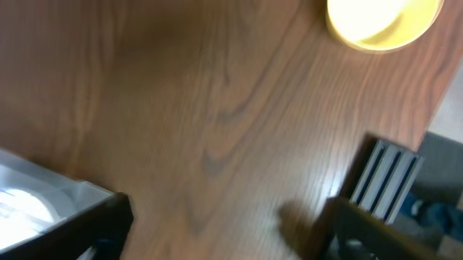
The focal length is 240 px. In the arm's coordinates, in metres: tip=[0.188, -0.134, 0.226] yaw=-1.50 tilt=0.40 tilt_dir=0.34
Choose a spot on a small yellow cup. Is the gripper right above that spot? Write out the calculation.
Small yellow cup: pixel (377, 25)
Spot straight below the gripper: (248, 146)
Gap right in the picture ~ 0.167 m
Gap up in the picture ~ 0.163 m
Picture right, in the arm's axes = (cos(yaw), sin(yaw)) = (cos(-1.50), sin(-1.50)) = (0.071, -0.997)
Picture up, in the arm's axes = (-sin(yaw), cos(yaw)) = (0.997, 0.071)
Move = gap right * picture right + gap up * picture up = 0.167 * (0.071, -0.997) + 0.163 * (0.997, 0.071) = (0.174, -0.155) m
Goal = tip + move = (0.188, -0.134) + (0.174, -0.155) = (0.362, -0.289) m
Length of the move = sqrt(0.174**2 + (-0.155)**2) = 0.233 m
Lined up (within 0.02 m)? 0.233 >= 0.02, so no
